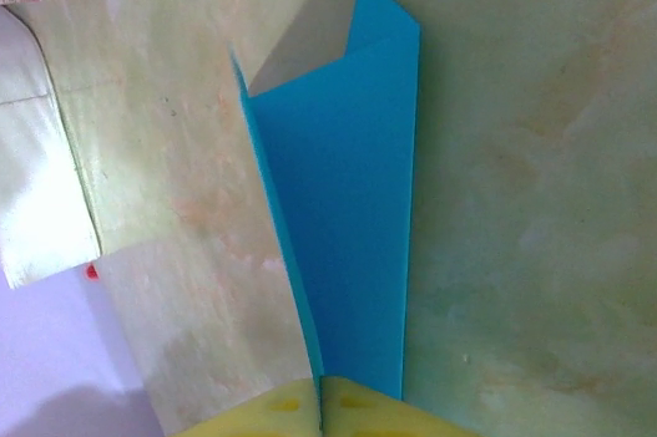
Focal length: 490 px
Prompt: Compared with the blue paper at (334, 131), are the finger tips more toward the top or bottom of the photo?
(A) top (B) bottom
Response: B

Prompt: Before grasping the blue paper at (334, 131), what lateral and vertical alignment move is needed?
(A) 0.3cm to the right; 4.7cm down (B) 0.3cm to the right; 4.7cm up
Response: B

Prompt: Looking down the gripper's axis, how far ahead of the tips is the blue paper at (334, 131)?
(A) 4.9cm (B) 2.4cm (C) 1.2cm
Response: B

